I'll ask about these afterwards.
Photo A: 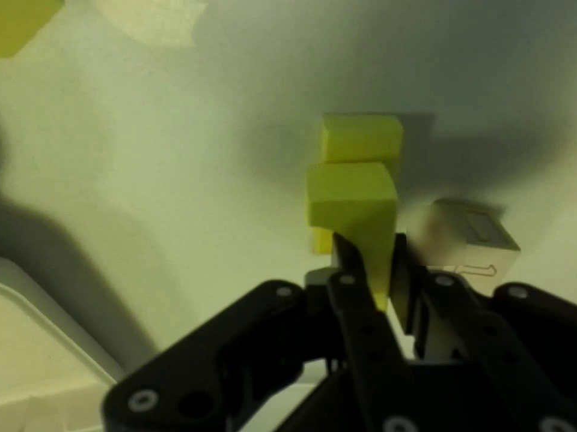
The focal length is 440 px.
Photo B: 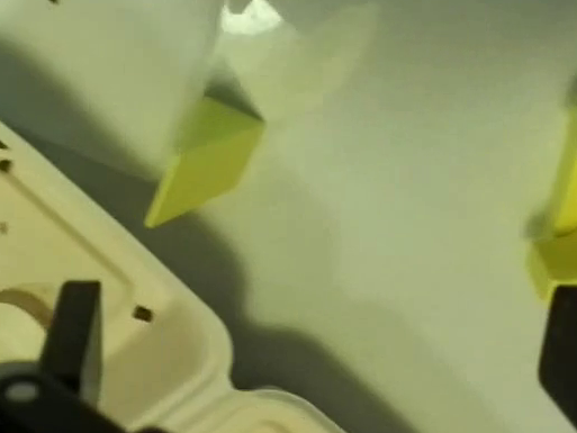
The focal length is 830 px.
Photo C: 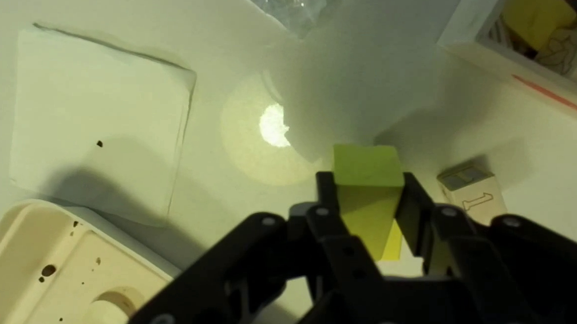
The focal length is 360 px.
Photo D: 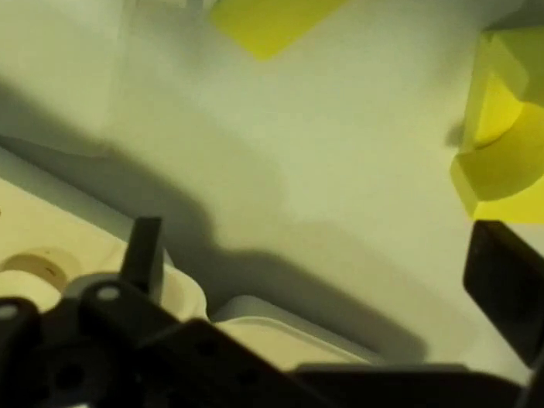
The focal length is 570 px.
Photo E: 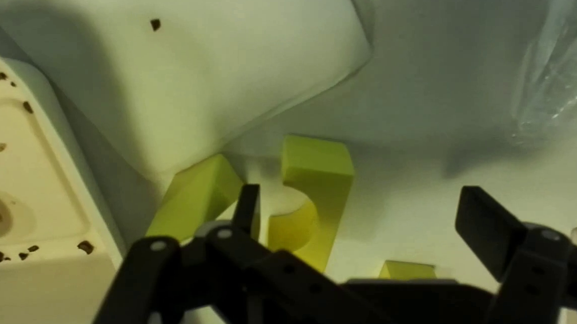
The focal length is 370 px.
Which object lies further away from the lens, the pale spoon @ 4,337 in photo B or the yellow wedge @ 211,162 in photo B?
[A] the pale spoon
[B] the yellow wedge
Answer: A
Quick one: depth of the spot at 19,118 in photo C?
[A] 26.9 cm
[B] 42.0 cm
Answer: A
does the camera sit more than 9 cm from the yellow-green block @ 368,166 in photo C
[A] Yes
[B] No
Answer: A
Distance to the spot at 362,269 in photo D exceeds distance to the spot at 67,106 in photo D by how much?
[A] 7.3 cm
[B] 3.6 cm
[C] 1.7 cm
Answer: A
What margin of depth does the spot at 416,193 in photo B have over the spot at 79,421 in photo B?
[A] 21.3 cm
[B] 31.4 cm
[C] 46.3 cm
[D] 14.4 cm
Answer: A
